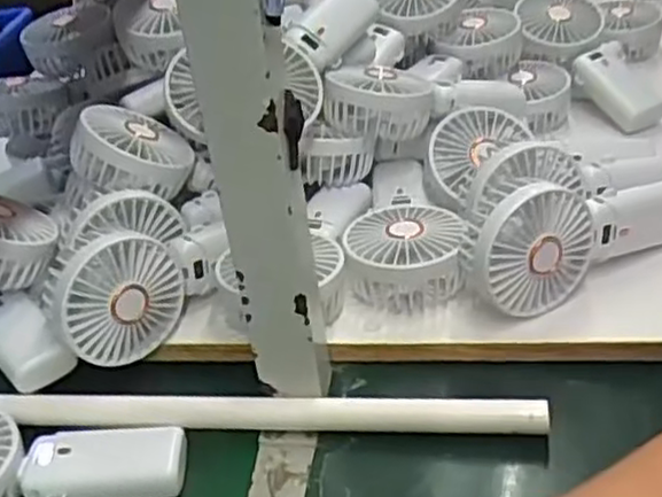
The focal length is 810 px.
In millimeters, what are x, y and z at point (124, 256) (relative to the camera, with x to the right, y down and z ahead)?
(-130, 5, 511)

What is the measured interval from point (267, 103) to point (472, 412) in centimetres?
22.2

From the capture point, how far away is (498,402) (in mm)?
476

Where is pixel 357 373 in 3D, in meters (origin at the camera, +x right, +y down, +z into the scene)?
(0.018, 0.084, 0.544)

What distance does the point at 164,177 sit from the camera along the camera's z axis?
1.912 ft

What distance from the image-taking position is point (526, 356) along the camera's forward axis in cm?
52.4

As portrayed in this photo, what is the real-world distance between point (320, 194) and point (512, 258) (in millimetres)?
191

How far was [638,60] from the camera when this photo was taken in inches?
33.11

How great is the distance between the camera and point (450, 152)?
0.619 meters

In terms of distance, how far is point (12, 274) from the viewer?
21.18 inches

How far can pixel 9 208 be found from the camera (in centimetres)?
55.6

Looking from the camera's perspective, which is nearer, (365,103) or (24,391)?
(24,391)

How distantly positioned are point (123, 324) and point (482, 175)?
0.257m

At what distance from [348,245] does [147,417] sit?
17.3 cm

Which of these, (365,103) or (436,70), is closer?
(365,103)

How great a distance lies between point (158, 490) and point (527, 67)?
0.519 meters

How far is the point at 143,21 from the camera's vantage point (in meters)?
0.628

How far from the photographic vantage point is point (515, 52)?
29.51 inches

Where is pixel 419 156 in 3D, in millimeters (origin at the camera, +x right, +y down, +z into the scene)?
(75, -78, 687)

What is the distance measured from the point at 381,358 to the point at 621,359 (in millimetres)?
155

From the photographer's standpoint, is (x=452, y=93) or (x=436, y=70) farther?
(x=436, y=70)

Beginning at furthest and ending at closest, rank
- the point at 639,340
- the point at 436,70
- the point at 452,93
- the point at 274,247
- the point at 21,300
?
the point at 436,70 > the point at 452,93 > the point at 21,300 > the point at 639,340 > the point at 274,247

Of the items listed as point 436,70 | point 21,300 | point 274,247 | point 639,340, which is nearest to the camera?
point 274,247
